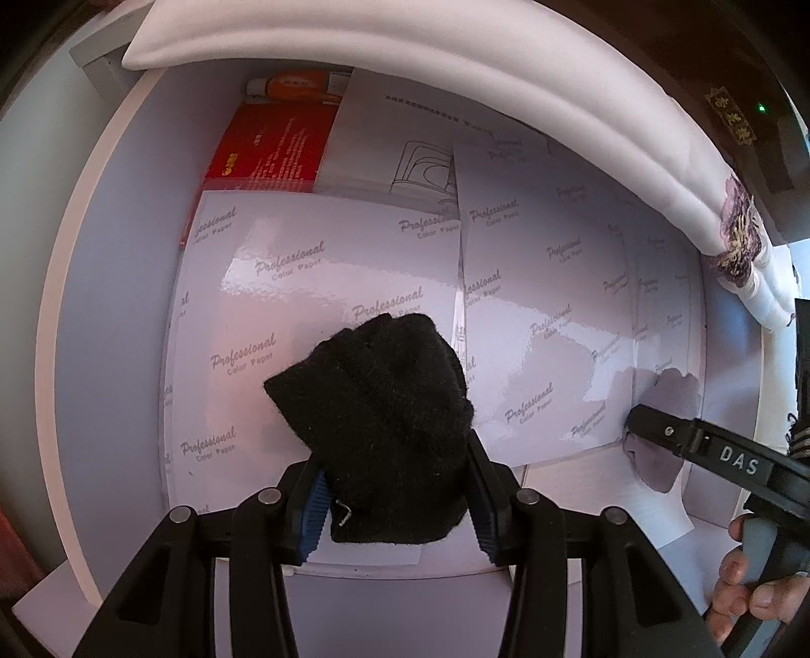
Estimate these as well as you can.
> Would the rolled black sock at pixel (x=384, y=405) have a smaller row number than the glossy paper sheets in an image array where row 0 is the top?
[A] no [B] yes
A
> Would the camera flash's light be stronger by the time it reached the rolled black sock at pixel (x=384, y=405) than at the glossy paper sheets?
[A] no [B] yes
B
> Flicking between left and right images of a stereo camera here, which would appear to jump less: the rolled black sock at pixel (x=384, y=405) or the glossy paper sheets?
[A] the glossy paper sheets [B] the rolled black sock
A
